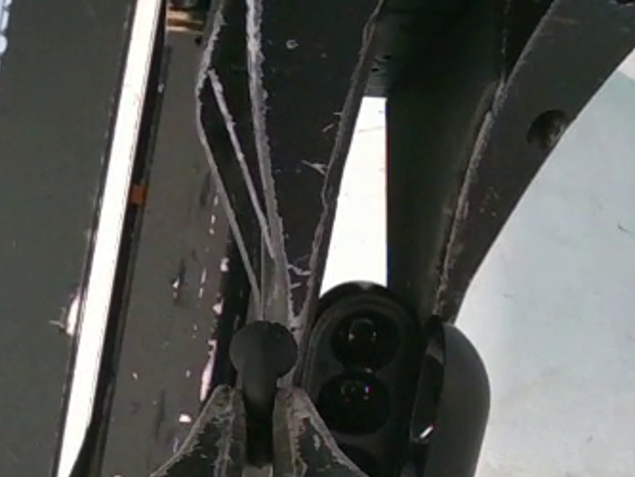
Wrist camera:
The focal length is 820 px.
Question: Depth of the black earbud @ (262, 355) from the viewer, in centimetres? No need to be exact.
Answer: 15 centimetres

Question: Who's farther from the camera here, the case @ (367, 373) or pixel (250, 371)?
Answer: The case @ (367, 373)

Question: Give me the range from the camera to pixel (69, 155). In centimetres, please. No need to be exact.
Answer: 35 centimetres

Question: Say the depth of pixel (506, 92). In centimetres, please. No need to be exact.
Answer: 15 centimetres

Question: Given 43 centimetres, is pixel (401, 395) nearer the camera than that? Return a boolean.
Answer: True

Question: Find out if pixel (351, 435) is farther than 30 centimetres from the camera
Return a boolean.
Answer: False

